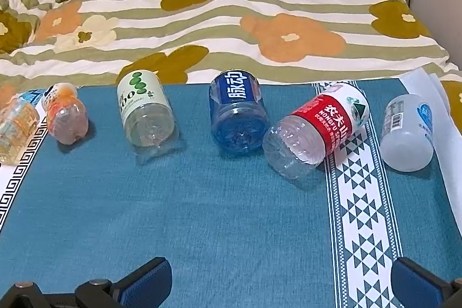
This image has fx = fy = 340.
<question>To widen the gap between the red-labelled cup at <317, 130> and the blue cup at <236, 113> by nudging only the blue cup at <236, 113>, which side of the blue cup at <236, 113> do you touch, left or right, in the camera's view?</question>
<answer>right</answer>
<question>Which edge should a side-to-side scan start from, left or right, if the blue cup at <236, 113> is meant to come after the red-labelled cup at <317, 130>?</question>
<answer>right</answer>
